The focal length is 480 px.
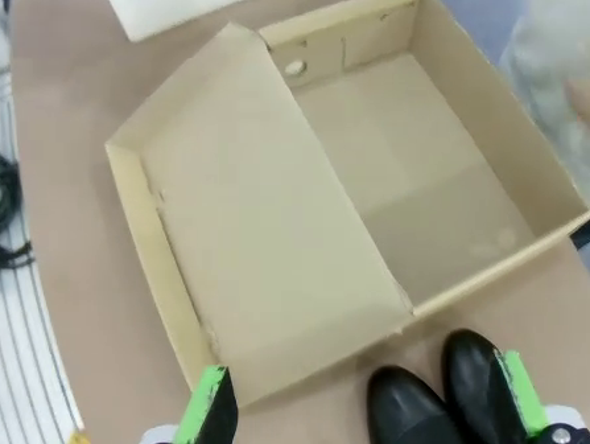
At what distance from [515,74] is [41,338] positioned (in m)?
0.804

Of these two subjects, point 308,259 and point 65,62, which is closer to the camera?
point 308,259

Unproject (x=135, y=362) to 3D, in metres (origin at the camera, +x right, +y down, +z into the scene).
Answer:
(-0.174, 0.152, 0.484)

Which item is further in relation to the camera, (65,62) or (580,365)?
(65,62)

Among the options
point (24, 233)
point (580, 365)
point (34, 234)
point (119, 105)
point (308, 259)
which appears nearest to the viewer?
point (308, 259)

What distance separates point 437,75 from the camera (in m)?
0.572

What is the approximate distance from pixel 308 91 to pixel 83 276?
1.169 ft

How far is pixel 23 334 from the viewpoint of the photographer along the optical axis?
24.33 inches

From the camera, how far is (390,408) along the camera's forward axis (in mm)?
420

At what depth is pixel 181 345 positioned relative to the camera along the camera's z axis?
1.494 ft

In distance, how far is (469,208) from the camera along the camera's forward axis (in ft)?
1.731

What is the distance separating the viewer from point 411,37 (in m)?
0.583

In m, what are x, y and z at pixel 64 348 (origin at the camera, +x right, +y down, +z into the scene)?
(-0.266, 0.144, 0.492)

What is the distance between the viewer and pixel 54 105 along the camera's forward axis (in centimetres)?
61.2

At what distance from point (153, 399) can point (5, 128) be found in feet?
1.949

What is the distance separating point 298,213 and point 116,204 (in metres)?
0.252

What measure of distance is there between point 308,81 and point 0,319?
0.572m

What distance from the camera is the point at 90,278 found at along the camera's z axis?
0.520 metres

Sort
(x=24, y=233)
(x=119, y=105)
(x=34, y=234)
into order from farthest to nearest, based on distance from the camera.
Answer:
(x=24, y=233) → (x=119, y=105) → (x=34, y=234)

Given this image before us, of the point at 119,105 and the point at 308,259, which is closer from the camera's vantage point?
the point at 308,259

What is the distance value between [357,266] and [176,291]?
8.12 inches

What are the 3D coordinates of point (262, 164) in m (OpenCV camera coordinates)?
(-0.032, -0.055, 0.452)

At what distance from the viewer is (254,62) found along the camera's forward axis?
0.468m
